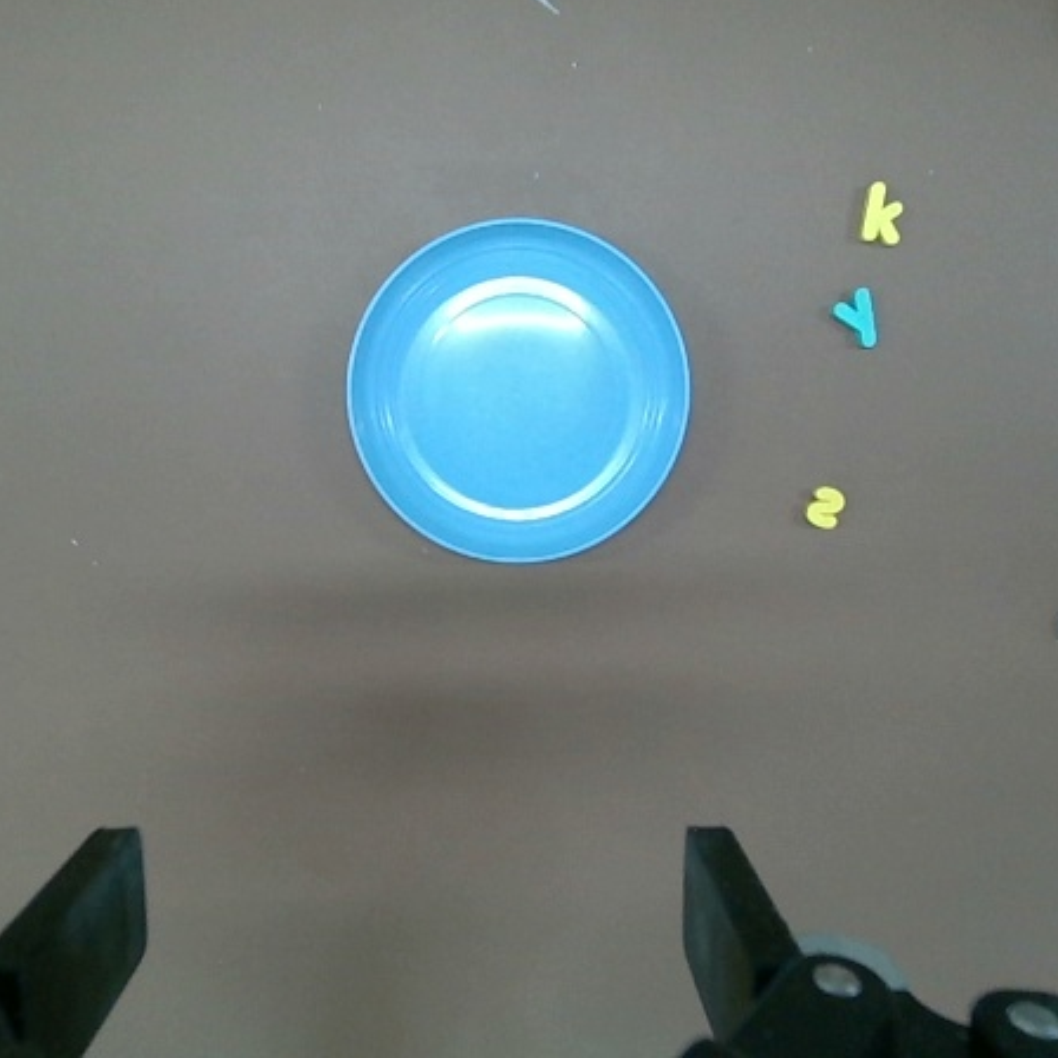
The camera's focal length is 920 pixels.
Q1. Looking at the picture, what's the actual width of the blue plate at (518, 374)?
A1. Measured across, the blue plate at (518, 374) comes to 196 mm.

